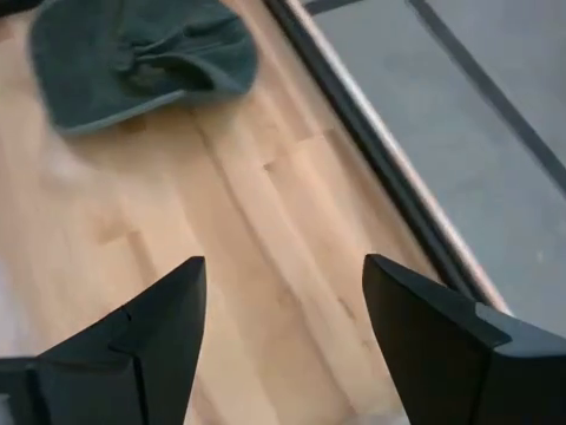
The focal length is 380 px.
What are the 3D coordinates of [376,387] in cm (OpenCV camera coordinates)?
(7.8, 14.7, 32.5)

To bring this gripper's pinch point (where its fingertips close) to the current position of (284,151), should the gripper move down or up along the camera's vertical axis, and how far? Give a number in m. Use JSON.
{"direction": "up", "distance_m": 0.081}

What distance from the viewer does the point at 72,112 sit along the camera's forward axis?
36.2 cm

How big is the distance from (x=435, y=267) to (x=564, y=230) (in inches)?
49.50

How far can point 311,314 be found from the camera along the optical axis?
0.34 meters

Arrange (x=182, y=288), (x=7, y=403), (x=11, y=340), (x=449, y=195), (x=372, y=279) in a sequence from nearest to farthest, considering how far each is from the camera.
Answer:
(x=7, y=403) < (x=182, y=288) < (x=372, y=279) < (x=11, y=340) < (x=449, y=195)

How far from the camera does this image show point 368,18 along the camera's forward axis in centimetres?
157.2

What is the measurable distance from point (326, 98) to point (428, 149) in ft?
3.53

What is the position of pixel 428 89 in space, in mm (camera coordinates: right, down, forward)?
(547, -465, 1482)

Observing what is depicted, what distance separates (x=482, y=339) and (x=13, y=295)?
365mm

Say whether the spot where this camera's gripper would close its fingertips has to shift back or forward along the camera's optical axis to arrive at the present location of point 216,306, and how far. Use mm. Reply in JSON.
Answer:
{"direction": "forward", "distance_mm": 222}

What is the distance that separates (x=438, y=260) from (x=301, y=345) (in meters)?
0.15

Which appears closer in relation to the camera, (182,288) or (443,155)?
(182,288)

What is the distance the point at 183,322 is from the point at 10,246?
334 mm

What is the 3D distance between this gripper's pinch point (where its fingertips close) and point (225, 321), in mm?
236

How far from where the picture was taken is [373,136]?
39.6 centimetres

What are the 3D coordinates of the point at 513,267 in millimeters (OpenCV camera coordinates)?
(735, 176, 1269)

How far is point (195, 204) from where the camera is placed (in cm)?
36.2

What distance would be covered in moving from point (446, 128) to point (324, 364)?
51.44 inches

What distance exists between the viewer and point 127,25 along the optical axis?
0.39 metres

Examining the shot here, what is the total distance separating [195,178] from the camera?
37.1cm

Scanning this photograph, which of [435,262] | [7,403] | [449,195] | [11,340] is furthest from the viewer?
[449,195]

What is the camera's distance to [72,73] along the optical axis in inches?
14.85

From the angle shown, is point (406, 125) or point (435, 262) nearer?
point (435, 262)

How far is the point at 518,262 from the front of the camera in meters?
1.28

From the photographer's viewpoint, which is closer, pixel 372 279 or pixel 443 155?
pixel 372 279

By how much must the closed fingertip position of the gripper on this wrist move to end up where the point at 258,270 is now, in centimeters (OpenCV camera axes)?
(-2.5, 3.4, 23.7)
